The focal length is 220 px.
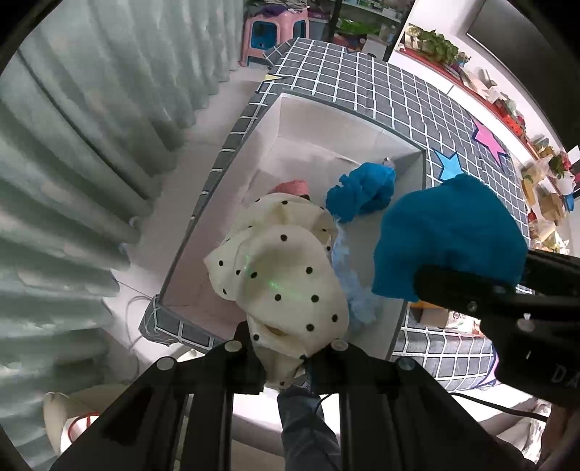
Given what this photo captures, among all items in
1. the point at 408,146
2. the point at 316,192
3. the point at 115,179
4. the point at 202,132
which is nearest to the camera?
the point at 408,146

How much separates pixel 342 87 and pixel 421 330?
468mm

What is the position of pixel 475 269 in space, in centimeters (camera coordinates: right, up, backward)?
(8.2, -1.0, -7.0)

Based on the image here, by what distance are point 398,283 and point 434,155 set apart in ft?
1.30

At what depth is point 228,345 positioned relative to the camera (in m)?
0.08

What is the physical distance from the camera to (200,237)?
19.6 cm

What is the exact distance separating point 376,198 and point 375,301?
133mm

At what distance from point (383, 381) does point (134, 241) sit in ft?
3.20

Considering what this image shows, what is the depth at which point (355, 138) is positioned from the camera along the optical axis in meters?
0.27

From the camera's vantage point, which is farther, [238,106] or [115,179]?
[238,106]

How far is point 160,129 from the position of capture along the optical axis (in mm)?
702

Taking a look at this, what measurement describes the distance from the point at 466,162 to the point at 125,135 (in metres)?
0.98

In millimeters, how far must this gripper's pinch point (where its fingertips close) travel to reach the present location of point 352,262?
172

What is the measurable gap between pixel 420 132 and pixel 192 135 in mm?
978

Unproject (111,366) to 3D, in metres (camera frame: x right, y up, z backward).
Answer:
(-0.771, -0.530, -0.654)

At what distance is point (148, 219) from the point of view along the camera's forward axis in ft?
2.68

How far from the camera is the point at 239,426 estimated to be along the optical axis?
0.65 m

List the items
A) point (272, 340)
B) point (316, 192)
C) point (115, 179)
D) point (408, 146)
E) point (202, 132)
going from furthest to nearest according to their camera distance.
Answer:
point (202, 132) → point (115, 179) → point (316, 192) → point (408, 146) → point (272, 340)

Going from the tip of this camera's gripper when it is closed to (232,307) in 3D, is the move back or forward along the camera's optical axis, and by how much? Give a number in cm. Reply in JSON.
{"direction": "forward", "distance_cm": 11.5}

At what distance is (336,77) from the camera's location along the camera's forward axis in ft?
1.21

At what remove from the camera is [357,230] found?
0.29 metres

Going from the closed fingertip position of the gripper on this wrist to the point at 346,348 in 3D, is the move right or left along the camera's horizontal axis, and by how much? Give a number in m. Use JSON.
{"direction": "right", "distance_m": 0.024}

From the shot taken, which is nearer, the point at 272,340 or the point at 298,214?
the point at 272,340

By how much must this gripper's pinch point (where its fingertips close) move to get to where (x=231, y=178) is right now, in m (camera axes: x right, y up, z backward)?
(-0.053, 0.103, -0.081)

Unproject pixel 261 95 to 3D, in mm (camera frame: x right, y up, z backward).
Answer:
(-43, 276, -337)

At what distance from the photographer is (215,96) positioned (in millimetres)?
998

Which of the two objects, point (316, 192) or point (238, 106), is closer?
point (316, 192)
